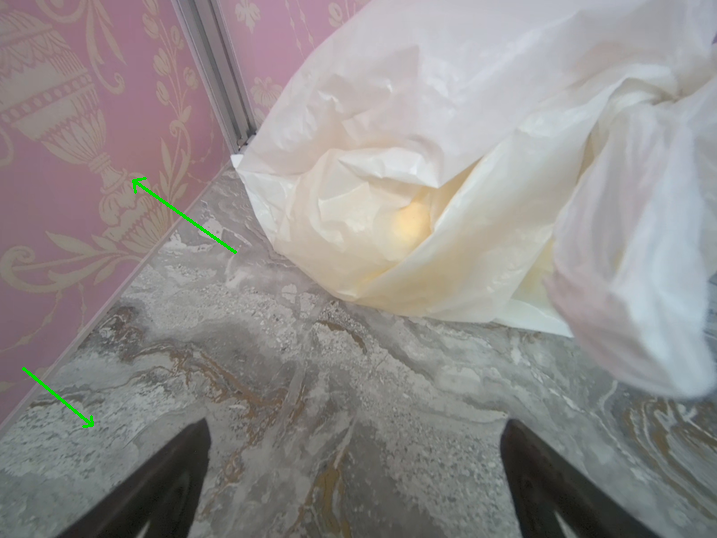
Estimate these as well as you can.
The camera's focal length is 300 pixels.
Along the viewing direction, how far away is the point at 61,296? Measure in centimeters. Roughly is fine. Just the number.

25

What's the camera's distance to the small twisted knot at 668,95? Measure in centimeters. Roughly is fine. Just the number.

11

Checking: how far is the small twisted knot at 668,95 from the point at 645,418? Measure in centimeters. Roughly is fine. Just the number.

14

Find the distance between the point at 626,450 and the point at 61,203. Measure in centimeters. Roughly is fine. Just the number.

41

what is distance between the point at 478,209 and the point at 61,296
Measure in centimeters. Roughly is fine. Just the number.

32

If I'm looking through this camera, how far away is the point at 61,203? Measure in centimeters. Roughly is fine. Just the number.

25

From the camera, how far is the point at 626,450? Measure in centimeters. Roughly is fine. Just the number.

14

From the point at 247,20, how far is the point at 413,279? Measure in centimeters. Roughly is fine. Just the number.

40

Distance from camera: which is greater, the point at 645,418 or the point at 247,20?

point at 247,20

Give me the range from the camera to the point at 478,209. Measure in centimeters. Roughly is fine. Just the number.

13

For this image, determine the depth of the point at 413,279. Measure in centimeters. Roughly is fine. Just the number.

16

